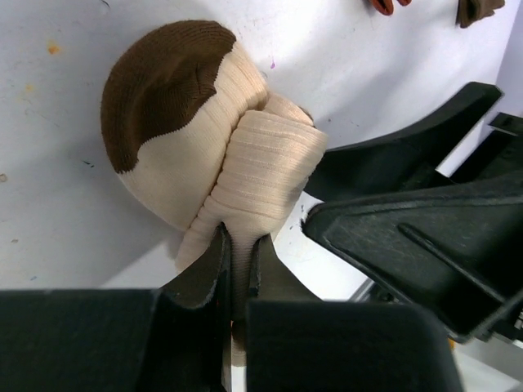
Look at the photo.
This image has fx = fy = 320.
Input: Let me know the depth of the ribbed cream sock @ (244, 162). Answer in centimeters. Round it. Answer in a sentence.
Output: The camera is 13 centimeters from the ribbed cream sock @ (244, 162).
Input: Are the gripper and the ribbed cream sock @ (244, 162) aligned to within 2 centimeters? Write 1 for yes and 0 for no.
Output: 0
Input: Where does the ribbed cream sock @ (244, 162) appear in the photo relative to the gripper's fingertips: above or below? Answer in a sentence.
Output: The ribbed cream sock @ (244, 162) appears above the gripper's fingertips in the photo.
